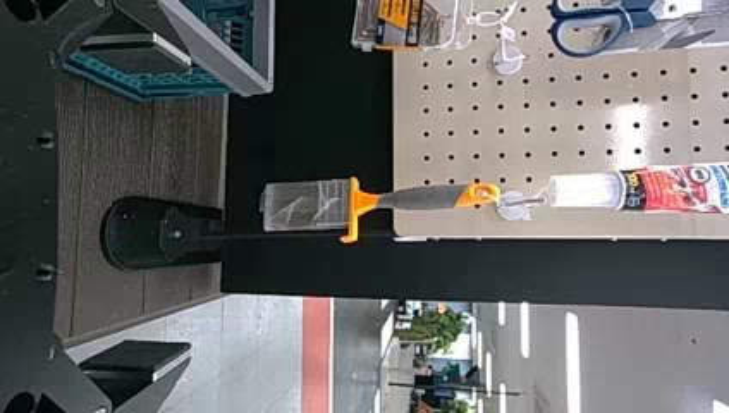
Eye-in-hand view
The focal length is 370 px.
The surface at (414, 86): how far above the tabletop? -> roughly 29.3 cm
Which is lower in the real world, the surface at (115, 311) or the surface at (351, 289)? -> the surface at (115, 311)
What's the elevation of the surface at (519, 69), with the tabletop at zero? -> roughly 41.6 cm
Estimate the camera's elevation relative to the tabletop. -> roughly 32.9 cm
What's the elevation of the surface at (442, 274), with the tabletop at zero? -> roughly 32.8 cm
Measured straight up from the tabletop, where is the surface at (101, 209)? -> roughly 0.0 cm
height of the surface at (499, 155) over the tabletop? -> roughly 39.4 cm
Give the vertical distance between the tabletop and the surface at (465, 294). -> roughly 35.8 cm
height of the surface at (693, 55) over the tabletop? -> roughly 59.6 cm
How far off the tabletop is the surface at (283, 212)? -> roughly 16.8 cm
